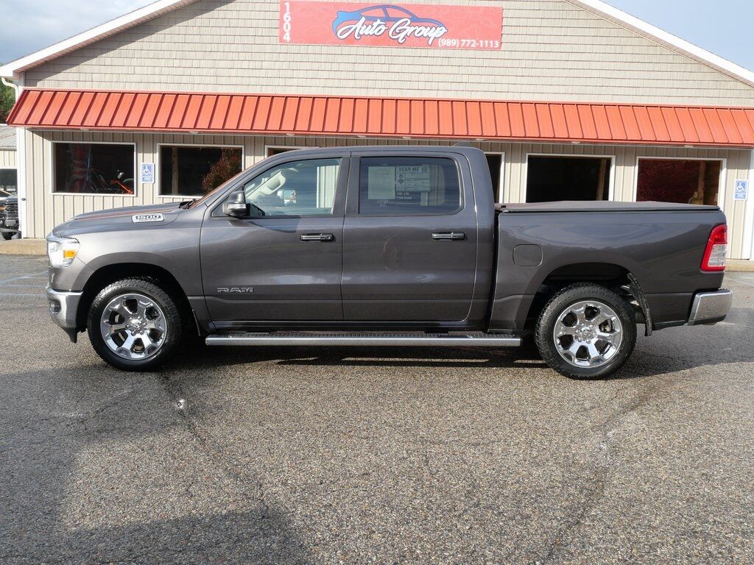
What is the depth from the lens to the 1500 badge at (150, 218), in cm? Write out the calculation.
Edge pixels: (131, 219), (164, 217)
True size parallel to the image plane ≈ 27.2 cm
Apparent size = √((164 − 131)² + (219 − 217)²) = 33 px
Focal length ≈ 740 px
Distance = focal length × true size / apparent size = 740 × 27.2 / 33 = 609.9 cm
